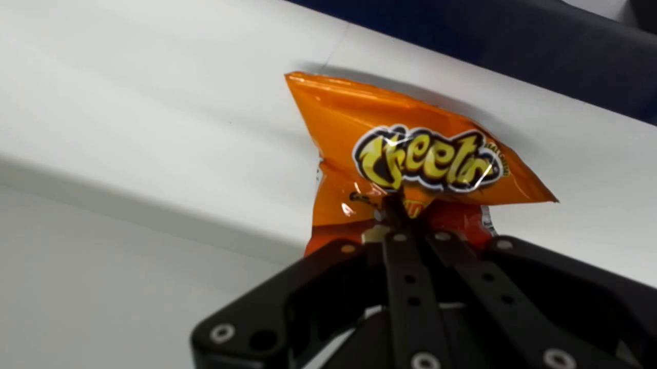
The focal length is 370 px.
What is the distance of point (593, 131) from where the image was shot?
17.7cm

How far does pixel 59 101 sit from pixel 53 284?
0.214 m

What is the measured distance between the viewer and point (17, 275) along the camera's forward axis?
1.193ft

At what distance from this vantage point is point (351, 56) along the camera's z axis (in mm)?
170

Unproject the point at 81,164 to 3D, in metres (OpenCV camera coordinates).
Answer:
(-0.213, -0.013, 0.319)

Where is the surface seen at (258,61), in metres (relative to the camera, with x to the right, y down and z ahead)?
(-0.036, -0.058, 0.183)

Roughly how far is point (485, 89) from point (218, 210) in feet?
0.807

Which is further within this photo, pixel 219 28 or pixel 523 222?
pixel 523 222

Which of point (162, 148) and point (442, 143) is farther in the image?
point (162, 148)

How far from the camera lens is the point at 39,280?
36.5 centimetres

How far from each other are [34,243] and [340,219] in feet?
1.241

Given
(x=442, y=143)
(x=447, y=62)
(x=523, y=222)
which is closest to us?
(x=442, y=143)

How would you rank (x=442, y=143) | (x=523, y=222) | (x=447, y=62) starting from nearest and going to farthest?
(x=442, y=143), (x=447, y=62), (x=523, y=222)

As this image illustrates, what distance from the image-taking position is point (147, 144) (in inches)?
10.61

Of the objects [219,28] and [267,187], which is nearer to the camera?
[219,28]

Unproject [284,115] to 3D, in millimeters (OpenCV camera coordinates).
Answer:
(-27, -37, 214)

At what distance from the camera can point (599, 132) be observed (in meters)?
0.177

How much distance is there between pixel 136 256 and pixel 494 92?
37.3 cm

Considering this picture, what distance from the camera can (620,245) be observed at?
0.803 ft

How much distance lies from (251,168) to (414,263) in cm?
18.4

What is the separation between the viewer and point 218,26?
16.8cm

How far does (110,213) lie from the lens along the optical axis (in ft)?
1.290

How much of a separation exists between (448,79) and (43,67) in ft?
0.753
